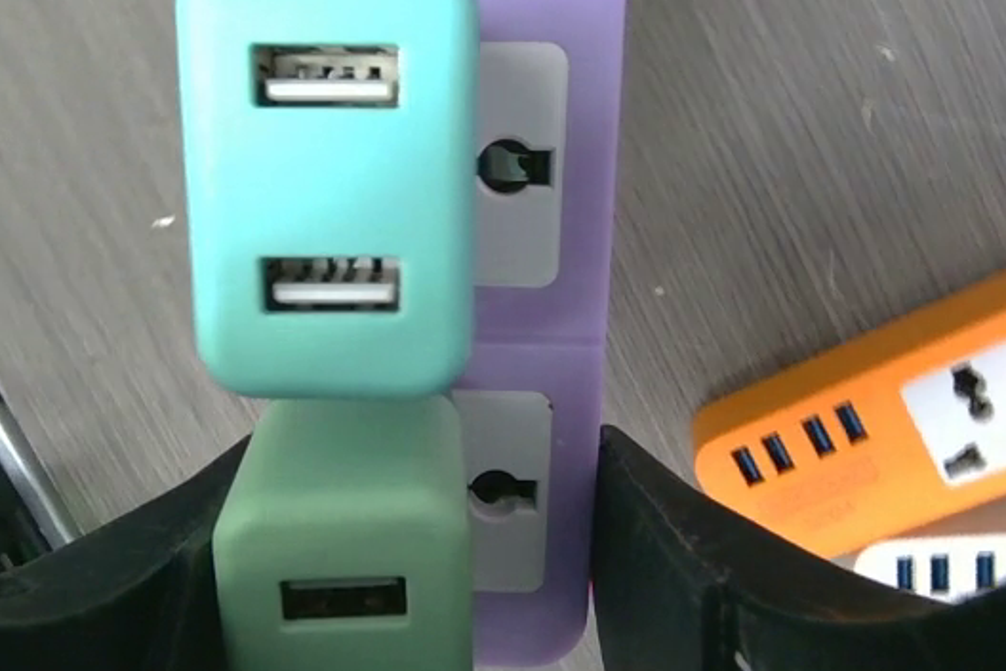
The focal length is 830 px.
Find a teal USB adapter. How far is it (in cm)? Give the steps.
Location: (326, 25)
Edges: (187, 169), (473, 169)
Apparent size = 473 − 187 = 286 px
Actual size ≈ 2.9 cm
Depth = focal length × actual size ÷ apparent size = 830 × 2.9 ÷ 286 = 8.4 cm
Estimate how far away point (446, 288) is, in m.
0.09
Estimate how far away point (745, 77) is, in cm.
25.1
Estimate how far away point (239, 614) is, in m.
0.08
